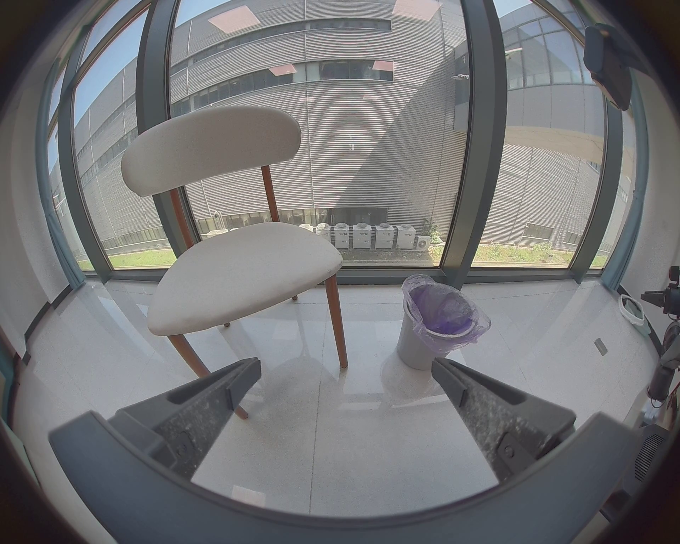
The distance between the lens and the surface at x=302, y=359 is 22.8 inches.
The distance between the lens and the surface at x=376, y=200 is 30.4 inches.
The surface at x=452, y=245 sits 32.2 inches from the camera.
